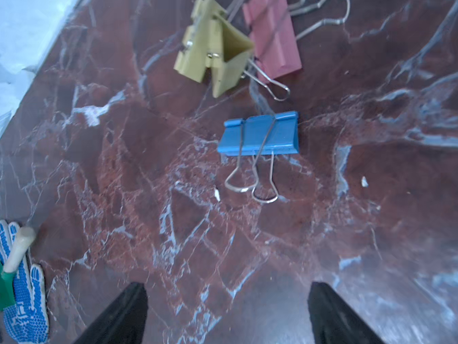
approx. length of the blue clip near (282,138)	51 mm
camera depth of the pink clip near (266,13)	135 mm
